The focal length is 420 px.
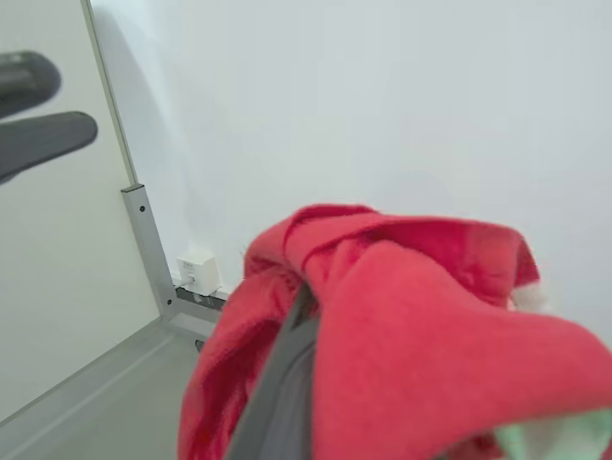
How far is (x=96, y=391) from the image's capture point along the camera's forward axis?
2.848ft

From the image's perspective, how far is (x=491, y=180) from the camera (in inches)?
22.68

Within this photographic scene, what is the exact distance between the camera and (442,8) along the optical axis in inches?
20.89

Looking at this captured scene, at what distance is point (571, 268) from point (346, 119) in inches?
16.09

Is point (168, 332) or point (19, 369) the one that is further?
point (168, 332)

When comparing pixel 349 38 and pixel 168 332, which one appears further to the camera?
pixel 168 332

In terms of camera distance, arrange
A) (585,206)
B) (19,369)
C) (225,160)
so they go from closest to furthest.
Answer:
1. (585,206)
2. (19,369)
3. (225,160)

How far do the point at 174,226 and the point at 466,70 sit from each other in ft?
2.593

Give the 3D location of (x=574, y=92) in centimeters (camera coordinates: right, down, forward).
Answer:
(32.7, -16.9, 47.6)

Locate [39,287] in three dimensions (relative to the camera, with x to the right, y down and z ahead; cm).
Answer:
(-45.4, 9.9, 73.9)

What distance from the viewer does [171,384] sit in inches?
34.35

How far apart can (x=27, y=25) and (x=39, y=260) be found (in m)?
0.379

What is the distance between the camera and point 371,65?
0.617 meters

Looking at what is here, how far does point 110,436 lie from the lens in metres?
0.771

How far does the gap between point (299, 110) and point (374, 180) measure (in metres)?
0.181

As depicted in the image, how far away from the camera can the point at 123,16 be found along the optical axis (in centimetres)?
89.1

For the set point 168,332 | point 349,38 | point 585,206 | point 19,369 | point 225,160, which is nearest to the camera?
point 585,206

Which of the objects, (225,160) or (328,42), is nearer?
(328,42)

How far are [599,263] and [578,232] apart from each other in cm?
5.3

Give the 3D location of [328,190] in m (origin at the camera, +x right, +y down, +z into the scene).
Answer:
(0.040, -0.072, 0.753)

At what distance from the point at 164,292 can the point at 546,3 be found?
85.6cm

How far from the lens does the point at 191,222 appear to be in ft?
3.373

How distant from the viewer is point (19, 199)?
2.294 feet
